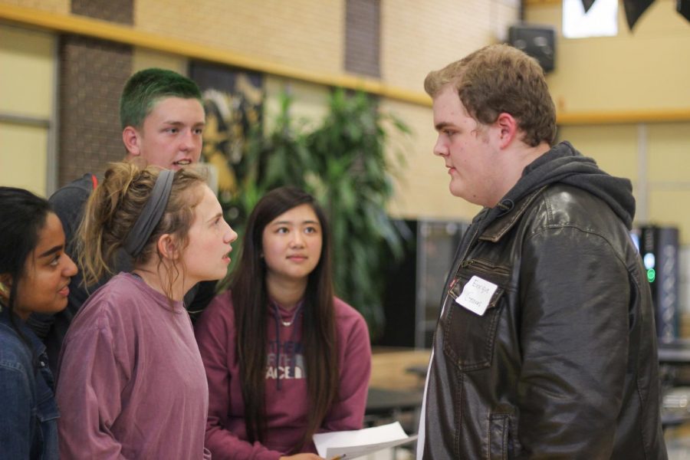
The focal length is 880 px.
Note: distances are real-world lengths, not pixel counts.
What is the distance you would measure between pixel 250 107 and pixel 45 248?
22.8 feet

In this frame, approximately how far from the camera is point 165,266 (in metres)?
2.04

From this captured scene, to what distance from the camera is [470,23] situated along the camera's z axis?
38.7ft

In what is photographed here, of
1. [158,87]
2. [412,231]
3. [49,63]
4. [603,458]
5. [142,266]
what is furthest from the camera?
[412,231]

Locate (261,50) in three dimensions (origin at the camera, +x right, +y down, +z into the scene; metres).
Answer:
(-0.86, -1.83, 8.97)

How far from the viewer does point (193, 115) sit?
2.55 m

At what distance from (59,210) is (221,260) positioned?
0.50m

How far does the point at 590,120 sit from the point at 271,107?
16.3 feet

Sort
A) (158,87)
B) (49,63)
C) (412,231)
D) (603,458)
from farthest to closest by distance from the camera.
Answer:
(412,231) → (49,63) → (158,87) → (603,458)

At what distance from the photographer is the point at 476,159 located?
71.4 inches

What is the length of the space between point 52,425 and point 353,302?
6.45 m

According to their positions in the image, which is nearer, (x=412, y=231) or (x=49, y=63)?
(x=49, y=63)

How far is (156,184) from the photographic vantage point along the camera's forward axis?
6.74 ft

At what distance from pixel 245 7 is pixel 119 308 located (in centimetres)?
729

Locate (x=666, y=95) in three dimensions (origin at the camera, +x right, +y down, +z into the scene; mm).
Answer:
(4220, -1765, 11492)

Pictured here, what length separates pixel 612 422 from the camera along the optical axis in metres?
1.58

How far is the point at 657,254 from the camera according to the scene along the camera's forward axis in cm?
974

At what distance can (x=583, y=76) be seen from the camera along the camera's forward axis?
39.0 ft

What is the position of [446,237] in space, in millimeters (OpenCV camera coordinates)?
(1207, 87, 10406)

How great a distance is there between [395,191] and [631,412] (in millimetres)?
8929

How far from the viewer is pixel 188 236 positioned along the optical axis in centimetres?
205

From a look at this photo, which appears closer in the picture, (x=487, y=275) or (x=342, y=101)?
(x=487, y=275)

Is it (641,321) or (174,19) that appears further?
(174,19)
